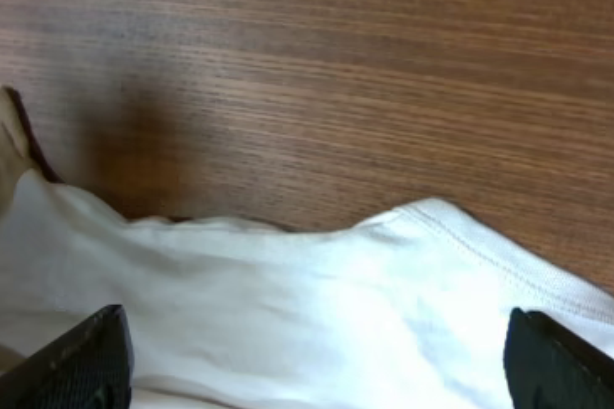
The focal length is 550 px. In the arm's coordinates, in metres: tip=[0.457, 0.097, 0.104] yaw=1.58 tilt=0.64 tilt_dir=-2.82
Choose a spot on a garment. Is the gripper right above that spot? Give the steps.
Garment: pixel (323, 335)
Spot straight below the gripper: (400, 279)
Offset right in the picture ≈ -0.029 m
Offset up in the picture ≈ -0.022 m
Picture right, in the arm's axes = (cos(yaw), sin(yaw)) = (cos(1.58), sin(1.58)) = (-0.009, 1.000)
Picture up, in the arm's axes = (-sin(yaw), cos(yaw)) = (-1.000, -0.009)
Move = offset right * picture right + offset up * picture up = -0.029 * (-0.009, 1.000) + (-0.022) * (-1.000, -0.009) = (0.022, -0.029) m
Target = tip + move = (0.457, 0.097) + (0.022, -0.029) = (0.479, 0.068) m
Length of the move = sqrt(0.022^2 + (-0.029)^2) = 0.036 m
Lined up (within 0.02 m)? 0.036 >= 0.02, so no
